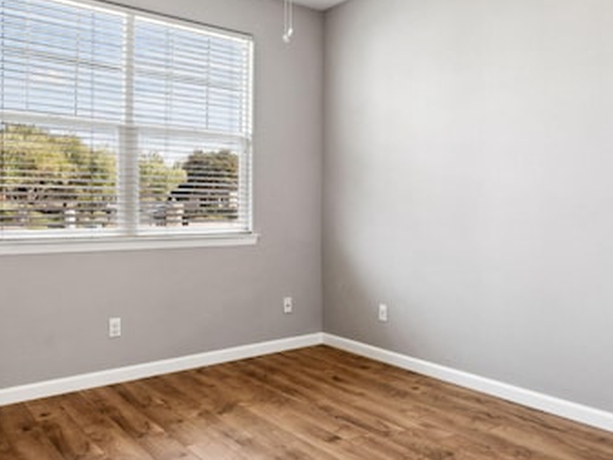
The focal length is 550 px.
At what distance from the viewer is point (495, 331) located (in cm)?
334

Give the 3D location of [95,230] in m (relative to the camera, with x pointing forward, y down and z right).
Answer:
(3.48, 0.00, -1.32)

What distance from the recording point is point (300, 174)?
4.42 metres

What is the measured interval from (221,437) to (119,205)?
162cm

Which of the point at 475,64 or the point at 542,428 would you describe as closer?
the point at 542,428

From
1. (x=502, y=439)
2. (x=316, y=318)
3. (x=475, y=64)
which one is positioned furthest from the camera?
(x=316, y=318)

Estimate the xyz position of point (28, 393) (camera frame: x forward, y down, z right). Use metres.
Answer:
(3.24, 0.92, -1.59)

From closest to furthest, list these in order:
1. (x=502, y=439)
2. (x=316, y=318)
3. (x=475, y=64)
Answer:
(x=502, y=439), (x=475, y=64), (x=316, y=318)

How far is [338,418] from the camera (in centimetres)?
301

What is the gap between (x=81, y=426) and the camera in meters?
2.90

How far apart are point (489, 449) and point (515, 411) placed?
0.56 m

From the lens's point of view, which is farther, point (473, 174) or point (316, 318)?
point (316, 318)

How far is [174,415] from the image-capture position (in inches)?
120

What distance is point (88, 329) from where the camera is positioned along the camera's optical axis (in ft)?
11.3

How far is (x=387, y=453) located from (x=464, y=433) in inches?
18.4

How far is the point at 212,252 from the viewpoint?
3.97 metres

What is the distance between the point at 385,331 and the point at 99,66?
8.72ft

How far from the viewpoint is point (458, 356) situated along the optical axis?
3559 millimetres

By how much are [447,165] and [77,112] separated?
236 centimetres

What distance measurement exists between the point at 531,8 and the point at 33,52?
290cm

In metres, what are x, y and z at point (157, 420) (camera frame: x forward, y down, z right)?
(2.97, 0.99, -0.78)

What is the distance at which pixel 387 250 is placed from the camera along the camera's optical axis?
4.02 m

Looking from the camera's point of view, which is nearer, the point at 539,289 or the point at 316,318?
the point at 539,289
